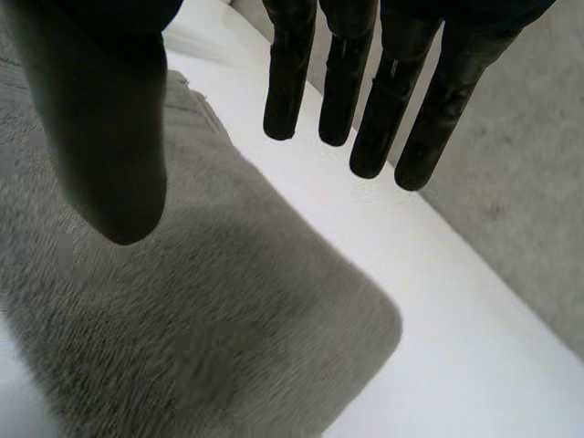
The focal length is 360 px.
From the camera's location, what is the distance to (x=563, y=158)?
21.51 inches

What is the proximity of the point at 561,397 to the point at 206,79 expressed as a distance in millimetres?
627

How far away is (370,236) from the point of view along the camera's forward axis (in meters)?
0.464

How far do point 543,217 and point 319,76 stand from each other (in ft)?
1.645

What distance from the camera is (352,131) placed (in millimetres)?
714

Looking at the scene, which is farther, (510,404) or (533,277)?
(533,277)

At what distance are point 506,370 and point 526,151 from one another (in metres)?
0.348

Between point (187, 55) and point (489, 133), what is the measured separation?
0.505 metres

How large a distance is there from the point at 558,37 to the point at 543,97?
85 mm

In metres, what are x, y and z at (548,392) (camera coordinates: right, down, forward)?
(0.318, 0.216, 0.435)

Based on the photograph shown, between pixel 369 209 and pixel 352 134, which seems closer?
pixel 369 209

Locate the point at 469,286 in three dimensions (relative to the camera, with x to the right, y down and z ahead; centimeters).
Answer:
(26.5, 10.3, 52.4)

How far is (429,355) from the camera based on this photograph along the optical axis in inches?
14.44

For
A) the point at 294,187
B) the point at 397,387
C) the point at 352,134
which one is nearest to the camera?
the point at 397,387

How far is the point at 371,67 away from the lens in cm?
70.6

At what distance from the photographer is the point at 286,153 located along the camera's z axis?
0.491 metres

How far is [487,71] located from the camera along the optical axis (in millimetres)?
591

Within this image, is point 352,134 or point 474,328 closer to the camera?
point 474,328

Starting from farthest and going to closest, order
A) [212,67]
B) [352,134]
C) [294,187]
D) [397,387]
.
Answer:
[352,134] → [212,67] → [294,187] → [397,387]

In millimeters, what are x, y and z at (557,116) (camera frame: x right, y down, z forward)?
(412, -153, 544)

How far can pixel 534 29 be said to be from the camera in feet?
1.803

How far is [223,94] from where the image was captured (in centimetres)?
51.4
